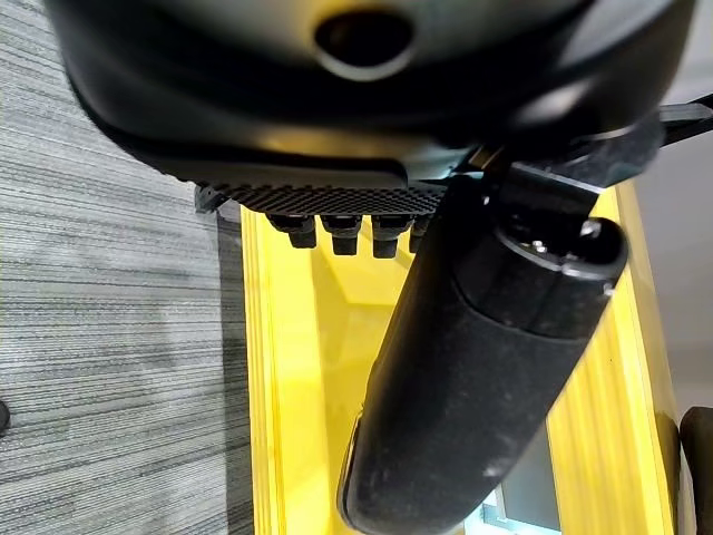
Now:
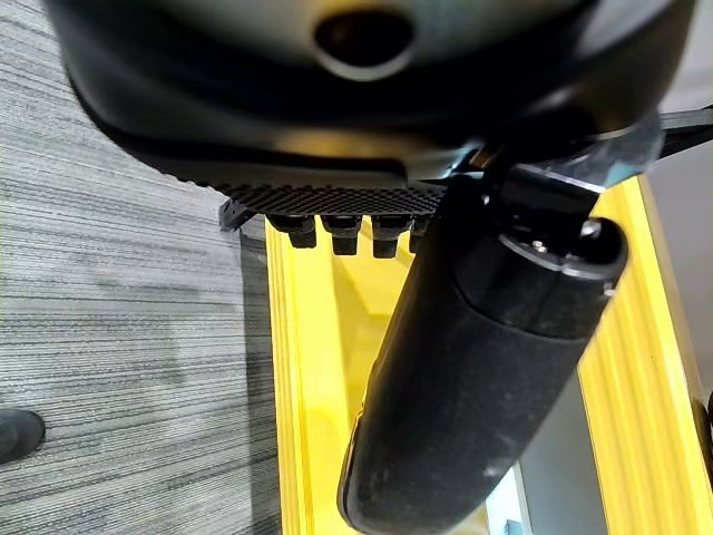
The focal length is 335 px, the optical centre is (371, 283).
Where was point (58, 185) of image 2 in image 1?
[21, 160]
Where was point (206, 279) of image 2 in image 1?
[180, 262]
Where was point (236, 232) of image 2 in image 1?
[213, 214]
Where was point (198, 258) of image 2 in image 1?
[172, 240]
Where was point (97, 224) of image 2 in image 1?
[63, 203]
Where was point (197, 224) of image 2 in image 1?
[171, 205]
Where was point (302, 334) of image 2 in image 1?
[277, 323]
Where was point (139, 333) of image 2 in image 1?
[109, 318]
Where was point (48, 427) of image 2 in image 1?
[12, 413]
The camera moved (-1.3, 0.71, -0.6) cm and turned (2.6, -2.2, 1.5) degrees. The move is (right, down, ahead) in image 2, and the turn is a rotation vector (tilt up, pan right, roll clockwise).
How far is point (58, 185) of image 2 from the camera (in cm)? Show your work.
Same point in image 1: (21, 160)
Lens distortion: small
With the camera's turn undone = (21, 160) rotated by (-2.6, 2.2, -1.5) degrees = (49, 190)
Disparity in x = 49 - 58 = -9 px, too small to triangulate
Depth by eye ≈ 47.4 cm
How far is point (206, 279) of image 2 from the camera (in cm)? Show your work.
Same point in image 1: (180, 262)
Lens distortion: small
With the camera's turn undone = (180, 262) rotated by (-2.6, 2.2, -1.5) degrees = (197, 282)
Disparity in x = 197 - 206 = -9 px, too small to triangulate
Depth by eye ≈ 59.1 cm
